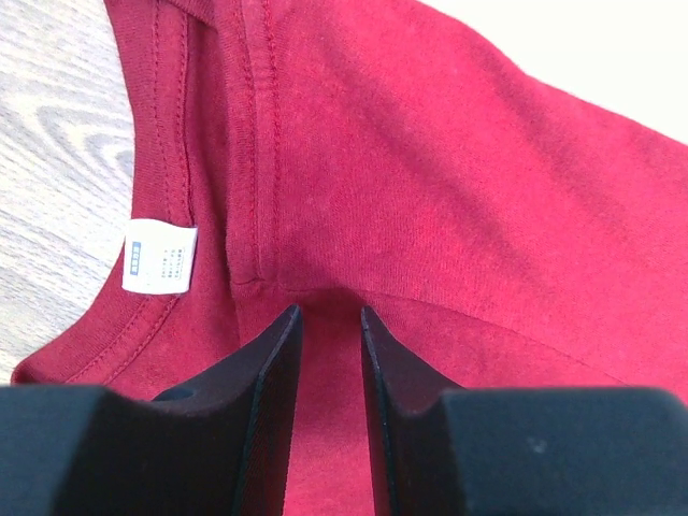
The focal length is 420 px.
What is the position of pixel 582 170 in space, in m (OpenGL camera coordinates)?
(0.081, 0.032, -0.143)

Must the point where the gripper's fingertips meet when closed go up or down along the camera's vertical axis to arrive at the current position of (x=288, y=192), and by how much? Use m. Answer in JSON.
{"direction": "up", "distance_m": 0.042}

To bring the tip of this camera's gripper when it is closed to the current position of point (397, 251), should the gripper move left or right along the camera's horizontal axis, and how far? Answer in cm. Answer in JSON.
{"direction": "right", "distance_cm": 2.4}

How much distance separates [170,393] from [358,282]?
0.082 m

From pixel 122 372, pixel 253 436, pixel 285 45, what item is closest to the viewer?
pixel 253 436

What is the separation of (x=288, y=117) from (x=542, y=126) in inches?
3.30

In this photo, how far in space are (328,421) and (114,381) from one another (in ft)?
0.269

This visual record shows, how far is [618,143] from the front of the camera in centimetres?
14.3

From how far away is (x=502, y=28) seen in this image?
140 millimetres

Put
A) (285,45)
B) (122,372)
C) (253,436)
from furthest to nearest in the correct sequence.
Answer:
(122,372) → (285,45) → (253,436)

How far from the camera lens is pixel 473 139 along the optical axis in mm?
137

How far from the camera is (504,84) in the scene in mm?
135

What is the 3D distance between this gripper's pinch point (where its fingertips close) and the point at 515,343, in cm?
7.1

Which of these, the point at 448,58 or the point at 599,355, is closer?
the point at 448,58

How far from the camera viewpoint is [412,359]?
9.4 centimetres

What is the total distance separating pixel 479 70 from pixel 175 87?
0.321ft

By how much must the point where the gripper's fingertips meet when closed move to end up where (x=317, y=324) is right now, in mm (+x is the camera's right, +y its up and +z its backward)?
(-4, -3, -3)

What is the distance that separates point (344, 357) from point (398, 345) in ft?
0.176

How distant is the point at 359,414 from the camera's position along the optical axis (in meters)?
0.159

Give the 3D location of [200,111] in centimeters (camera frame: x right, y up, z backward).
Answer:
(-4.8, 5.0, -13.8)

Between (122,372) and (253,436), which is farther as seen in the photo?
(122,372)

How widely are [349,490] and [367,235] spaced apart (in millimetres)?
104

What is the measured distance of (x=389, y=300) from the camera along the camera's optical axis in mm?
149

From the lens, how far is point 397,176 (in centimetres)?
14.1

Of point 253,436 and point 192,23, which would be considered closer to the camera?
point 253,436

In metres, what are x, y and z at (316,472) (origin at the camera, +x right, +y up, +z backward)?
(-0.012, -0.082, -0.163)

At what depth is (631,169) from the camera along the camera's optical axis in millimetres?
145
